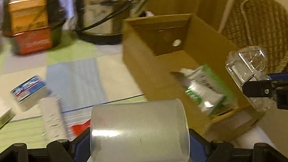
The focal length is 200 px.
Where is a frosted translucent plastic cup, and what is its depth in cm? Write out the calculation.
Position in the image: (139, 132)
Endpoints: (90, 135), (187, 130)
Apparent span = √((187 − 90)² + (135 − 130)²) = 97 px
Real span ≈ 6.5 cm
Distance from the camera = focal length × real span / apparent span = 200 × 6.5 / 97 = 13.4 cm
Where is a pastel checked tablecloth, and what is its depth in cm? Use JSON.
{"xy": [80, 68], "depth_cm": 51.6}
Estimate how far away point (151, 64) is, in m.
0.383
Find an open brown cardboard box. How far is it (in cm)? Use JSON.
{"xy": [145, 63], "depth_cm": 40.9}
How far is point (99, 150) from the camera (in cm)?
12.7
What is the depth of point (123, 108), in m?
0.144
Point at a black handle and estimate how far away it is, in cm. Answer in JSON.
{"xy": [112, 14], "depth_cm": 54.0}
